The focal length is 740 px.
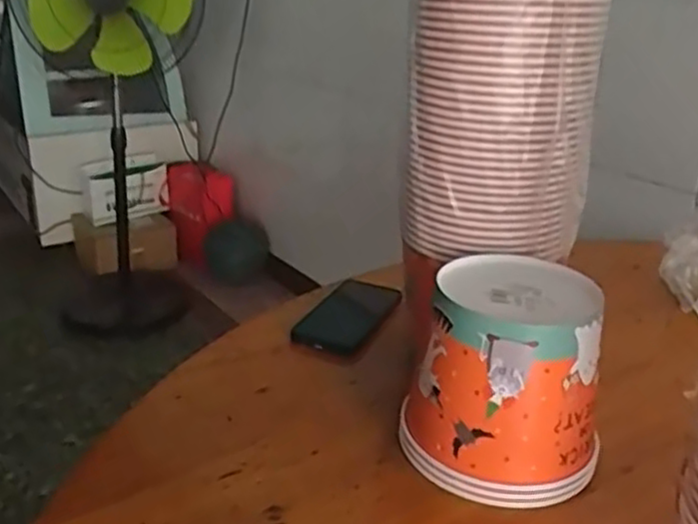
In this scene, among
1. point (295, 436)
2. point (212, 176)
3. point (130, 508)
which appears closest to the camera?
point (130, 508)

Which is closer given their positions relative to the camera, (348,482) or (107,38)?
(348,482)

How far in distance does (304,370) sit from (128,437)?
0.607ft

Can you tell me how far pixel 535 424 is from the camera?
0.557 m

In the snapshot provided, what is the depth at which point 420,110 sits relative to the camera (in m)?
0.653

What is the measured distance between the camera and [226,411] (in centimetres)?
66.2

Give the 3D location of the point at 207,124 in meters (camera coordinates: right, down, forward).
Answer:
(-0.506, -0.490, 2.615)

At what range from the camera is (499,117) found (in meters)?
0.613

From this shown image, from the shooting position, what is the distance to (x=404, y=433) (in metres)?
0.640

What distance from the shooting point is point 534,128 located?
0.608 meters

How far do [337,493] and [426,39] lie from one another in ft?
1.247

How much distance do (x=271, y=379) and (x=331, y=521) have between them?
0.187 meters

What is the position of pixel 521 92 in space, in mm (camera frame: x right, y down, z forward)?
(140, -137, 599)

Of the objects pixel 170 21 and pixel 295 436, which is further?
pixel 170 21

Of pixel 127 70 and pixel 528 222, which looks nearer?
pixel 528 222

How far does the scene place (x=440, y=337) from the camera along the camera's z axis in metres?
0.576

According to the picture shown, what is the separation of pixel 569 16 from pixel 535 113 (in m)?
0.077

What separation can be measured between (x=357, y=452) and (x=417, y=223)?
0.702 ft

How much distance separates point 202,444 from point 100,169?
228.7 cm

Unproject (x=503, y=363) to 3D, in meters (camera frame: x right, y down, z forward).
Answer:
(0.113, 0.074, 0.541)

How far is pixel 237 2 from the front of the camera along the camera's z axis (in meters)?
2.084

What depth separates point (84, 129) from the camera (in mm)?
2737

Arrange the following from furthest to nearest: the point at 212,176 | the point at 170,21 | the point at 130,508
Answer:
the point at 212,176, the point at 170,21, the point at 130,508
